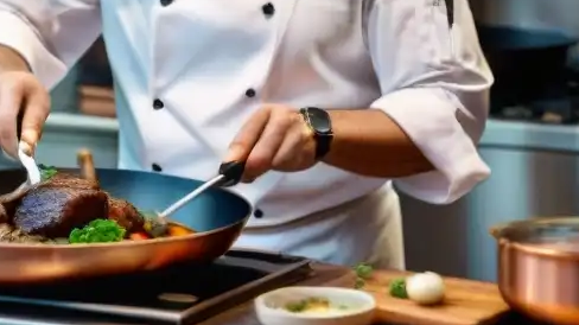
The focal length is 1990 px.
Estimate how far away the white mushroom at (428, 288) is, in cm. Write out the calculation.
Edges: (405, 288), (446, 288)
Actual size ≈ 5.2 cm
Size in pixels = 446 - 405 = 41 px
Distance from the camera = focal length * actual size / size in pixels = 1990 * 5.2 / 41 = 252.4 cm
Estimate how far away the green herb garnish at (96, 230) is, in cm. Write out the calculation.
Edges: (68, 235), (126, 233)
Actual size ≈ 7.5 cm
Size in pixels = sqrt((126 - 68)^2 + (235 - 233)^2) = 58 px
Distance from the camera = focal length * actual size / size in pixels = 1990 * 7.5 / 58 = 257.3 cm
